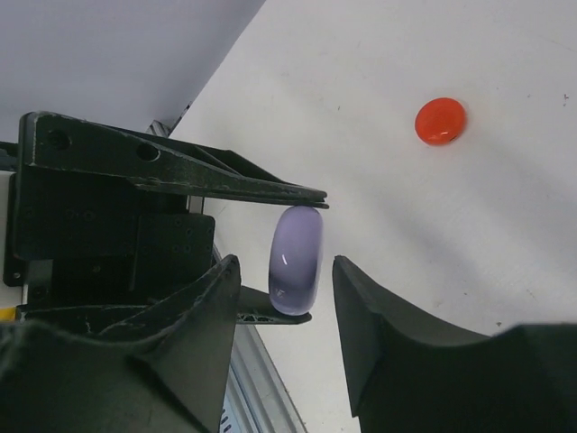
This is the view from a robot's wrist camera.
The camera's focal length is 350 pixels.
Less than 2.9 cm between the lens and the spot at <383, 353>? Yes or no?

no

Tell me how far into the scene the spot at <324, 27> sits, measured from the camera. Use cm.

50.6 cm

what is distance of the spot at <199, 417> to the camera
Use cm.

8.4 cm

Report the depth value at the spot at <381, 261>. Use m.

0.377 m

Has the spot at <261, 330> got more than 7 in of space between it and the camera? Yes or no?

yes

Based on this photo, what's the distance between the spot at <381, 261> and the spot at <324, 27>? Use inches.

13.8 in

